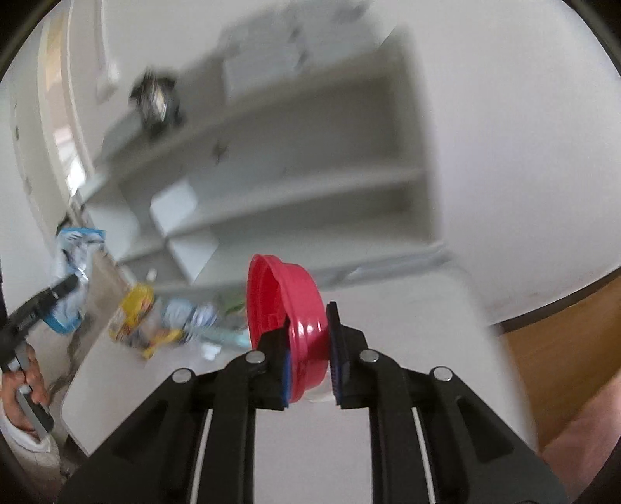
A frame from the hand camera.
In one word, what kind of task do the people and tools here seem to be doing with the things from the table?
Tidying
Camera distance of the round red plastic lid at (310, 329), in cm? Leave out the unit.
10.1
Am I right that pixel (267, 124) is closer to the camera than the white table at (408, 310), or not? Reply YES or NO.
NO
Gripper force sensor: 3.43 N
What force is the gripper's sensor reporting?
The gripper's sensor is reporting a force of 3.43 N.
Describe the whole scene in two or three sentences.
A black two-fingered gripper holds a round, glossy red plastic object above a white table. Behind it are white shelves and a cluster of colourful items on the tabletop. At the left, a person's hand holds another black tool with a blue and clear crinkly item at its end.
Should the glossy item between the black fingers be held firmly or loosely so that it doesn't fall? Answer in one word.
Firmly
